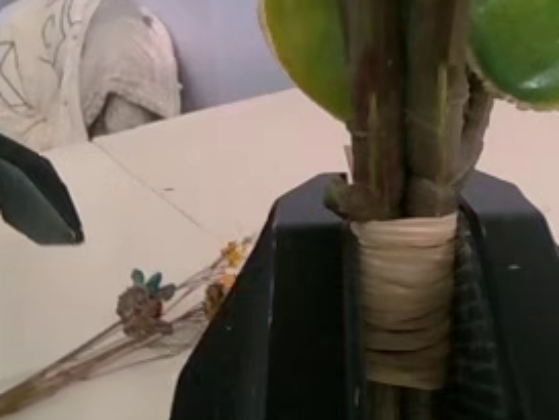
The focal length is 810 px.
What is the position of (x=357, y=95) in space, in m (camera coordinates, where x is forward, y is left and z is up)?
(0.074, -0.007, 0.011)

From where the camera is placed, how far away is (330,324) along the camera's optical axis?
0.219ft

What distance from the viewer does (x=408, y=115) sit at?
0.07 m

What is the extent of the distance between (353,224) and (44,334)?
42.7 centimetres

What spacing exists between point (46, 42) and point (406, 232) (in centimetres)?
115.3

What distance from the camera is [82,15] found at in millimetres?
1116

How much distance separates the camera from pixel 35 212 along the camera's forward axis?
25.0cm

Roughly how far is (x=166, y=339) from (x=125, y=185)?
0.24 m

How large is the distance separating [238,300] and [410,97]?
2.4 cm

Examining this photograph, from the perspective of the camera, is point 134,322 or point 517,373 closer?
point 517,373

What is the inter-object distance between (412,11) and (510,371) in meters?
0.03

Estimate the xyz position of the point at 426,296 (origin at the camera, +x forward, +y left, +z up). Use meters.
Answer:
(0.079, -0.014, -0.008)

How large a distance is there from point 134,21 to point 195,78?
0.11 m

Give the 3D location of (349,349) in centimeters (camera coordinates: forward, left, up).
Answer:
(6.5, -0.6, -1.1)

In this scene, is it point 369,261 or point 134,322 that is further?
point 134,322

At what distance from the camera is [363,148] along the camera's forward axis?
0.08 m

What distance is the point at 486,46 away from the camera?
0.229 feet

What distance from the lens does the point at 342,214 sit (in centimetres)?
8.1

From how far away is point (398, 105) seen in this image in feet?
0.24

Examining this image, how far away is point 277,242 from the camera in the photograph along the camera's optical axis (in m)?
0.08
